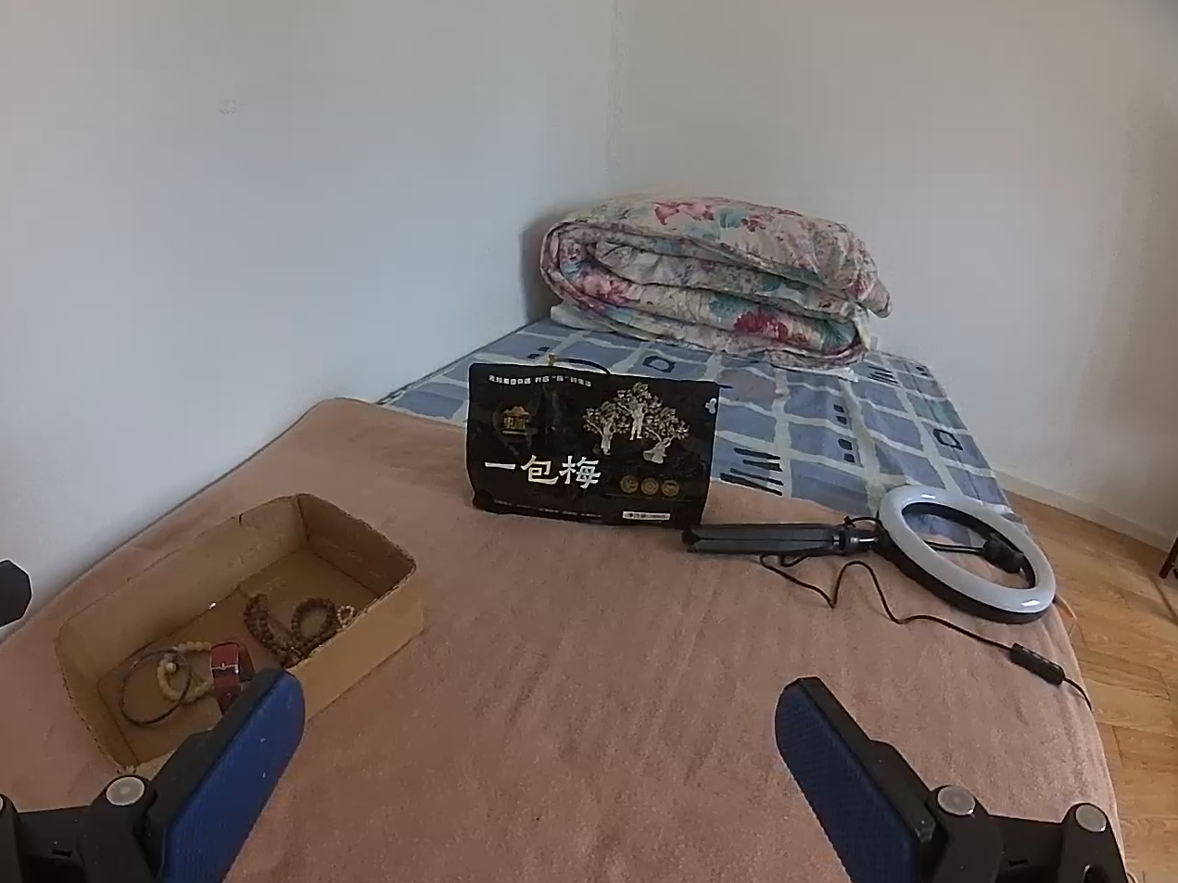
Prompt: I'd like to know the width of the black snack bag. No need to be exact.
Response: 14 centimeters

Prompt: Please report the distance between the lens and the cardboard box at pixel (290,550). No need to be exact.
Response: 49 centimeters

Prompt: which of the floral quilt at pixel (779,287) and the blue-and-white checked sheet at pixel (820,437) does the camera see from farther away
Response: the floral quilt

